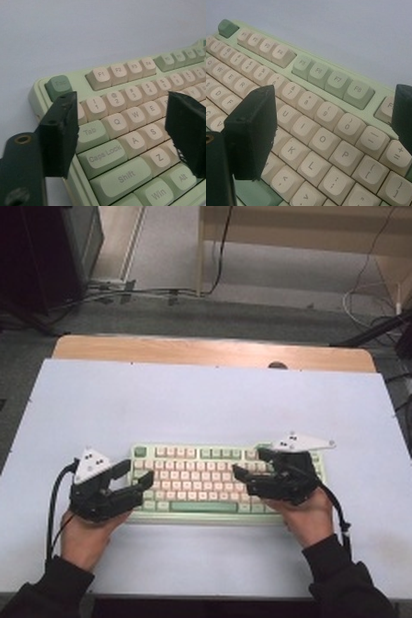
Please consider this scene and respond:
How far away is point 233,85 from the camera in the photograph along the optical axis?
7.46 inches

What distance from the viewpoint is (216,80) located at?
0.677 ft

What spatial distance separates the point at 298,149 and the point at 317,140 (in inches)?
0.59

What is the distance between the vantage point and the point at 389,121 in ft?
0.452

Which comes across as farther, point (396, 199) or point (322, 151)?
point (322, 151)

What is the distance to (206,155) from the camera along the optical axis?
0.064m

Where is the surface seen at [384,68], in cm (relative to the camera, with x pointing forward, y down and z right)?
(20.4, -3.6, 8.0)

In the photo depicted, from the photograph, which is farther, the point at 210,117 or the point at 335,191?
the point at 210,117

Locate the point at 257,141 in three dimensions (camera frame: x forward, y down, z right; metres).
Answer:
(0.077, 0.014, -0.019)

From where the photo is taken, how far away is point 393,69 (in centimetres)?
20.1

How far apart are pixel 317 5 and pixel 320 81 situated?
0.177m

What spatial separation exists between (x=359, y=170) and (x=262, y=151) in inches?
2.81

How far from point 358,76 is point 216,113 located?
125mm

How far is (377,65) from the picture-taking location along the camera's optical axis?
0.208 metres

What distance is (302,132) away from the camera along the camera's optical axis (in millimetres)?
148

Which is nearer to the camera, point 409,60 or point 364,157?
point 364,157

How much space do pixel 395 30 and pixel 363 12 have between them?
5.5 centimetres

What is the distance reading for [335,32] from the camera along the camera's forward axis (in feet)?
0.818

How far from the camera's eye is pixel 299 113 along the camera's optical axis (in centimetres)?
15.8

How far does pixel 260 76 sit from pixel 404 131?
0.440ft

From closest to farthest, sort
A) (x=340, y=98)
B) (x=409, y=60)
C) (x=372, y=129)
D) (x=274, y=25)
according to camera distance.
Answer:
(x=372, y=129) → (x=340, y=98) → (x=409, y=60) → (x=274, y=25)

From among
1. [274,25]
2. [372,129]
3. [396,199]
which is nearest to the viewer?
[396,199]

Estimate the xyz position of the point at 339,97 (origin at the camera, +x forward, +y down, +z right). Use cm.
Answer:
(15.9, -0.4, 2.5)
